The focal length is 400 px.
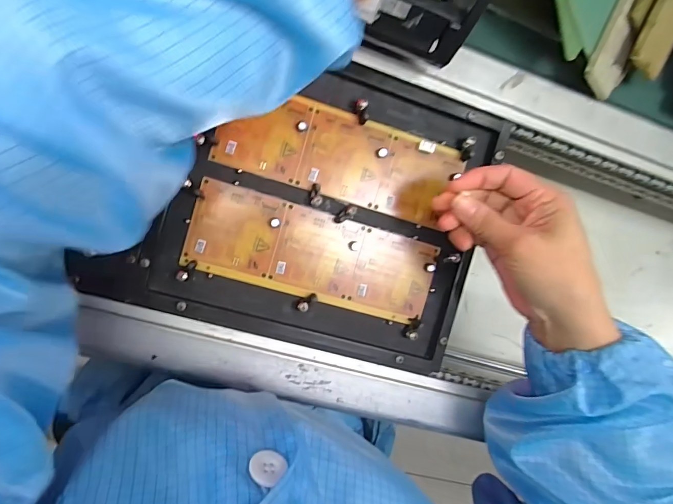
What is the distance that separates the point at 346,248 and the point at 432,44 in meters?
0.17

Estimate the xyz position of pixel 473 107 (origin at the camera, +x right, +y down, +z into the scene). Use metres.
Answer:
(0.117, -0.125, 0.359)

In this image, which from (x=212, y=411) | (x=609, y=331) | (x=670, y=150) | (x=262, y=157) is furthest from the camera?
(x=670, y=150)

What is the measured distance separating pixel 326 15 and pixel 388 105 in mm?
174

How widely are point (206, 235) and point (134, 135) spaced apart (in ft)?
0.52

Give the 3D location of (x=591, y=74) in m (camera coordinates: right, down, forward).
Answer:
(0.209, -0.147, 0.350)

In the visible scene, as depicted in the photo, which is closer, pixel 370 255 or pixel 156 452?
pixel 156 452

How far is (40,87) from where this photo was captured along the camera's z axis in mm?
131

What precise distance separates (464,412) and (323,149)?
0.27 m

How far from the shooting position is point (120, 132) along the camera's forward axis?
0.524 feet

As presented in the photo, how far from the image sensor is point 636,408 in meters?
0.26

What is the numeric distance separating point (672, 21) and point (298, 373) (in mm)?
425

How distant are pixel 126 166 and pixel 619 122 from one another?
42.1 cm

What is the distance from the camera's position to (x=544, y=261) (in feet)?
0.87

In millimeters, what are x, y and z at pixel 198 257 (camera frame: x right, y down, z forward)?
(-113, 4, 320)

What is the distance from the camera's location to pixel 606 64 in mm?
355

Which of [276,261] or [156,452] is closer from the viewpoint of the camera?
[156,452]

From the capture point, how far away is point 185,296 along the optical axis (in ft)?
1.05

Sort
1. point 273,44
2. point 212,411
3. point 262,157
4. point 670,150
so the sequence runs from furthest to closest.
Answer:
1. point 670,150
2. point 262,157
3. point 212,411
4. point 273,44

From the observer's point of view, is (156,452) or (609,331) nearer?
(156,452)

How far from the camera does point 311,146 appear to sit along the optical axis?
0.34m

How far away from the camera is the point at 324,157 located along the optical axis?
33.9cm

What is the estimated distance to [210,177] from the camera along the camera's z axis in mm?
317
